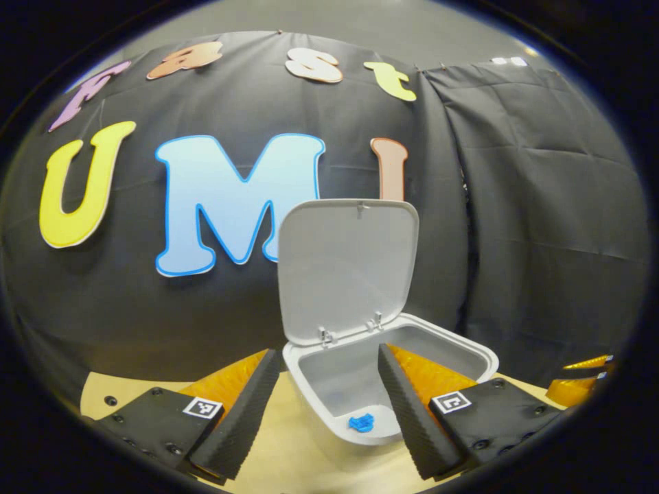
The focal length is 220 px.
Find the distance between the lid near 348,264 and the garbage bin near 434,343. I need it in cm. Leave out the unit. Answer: 18.2
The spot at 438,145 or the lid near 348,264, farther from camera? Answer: spot at 438,145
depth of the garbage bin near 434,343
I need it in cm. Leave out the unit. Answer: 25.9
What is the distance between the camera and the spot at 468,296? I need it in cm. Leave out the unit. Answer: 75.4
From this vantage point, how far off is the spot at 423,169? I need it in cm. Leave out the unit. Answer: 71.5
